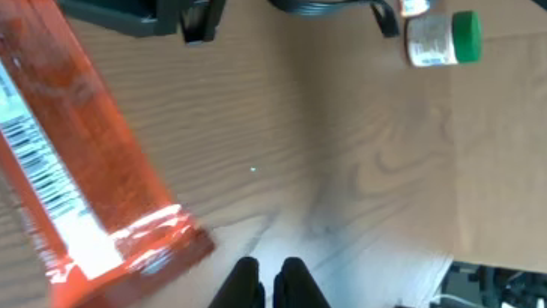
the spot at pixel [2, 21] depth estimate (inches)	5.9
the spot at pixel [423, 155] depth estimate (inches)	28.5
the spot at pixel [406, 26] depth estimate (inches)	25.2
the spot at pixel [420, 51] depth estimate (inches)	25.0
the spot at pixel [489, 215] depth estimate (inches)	36.0
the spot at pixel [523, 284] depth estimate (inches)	138.1
